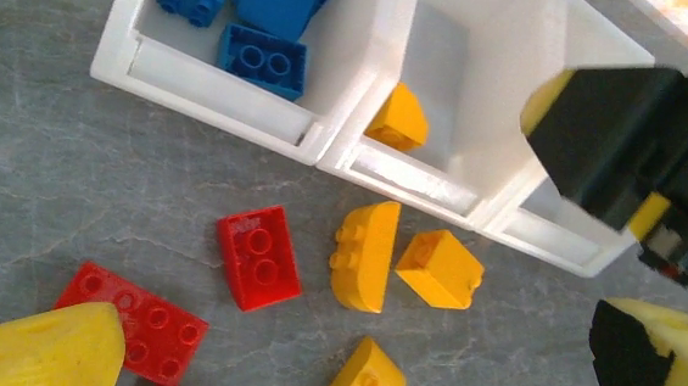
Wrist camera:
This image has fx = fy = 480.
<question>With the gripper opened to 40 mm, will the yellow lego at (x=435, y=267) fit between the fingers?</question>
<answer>No.</answer>
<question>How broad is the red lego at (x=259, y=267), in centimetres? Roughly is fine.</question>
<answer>3</answer>
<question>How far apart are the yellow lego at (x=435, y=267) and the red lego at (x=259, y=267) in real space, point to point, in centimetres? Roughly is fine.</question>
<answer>11</answer>
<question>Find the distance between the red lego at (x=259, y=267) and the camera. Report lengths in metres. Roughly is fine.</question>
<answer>0.24</answer>
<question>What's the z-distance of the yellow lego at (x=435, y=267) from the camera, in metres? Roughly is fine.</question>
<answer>0.29</answer>
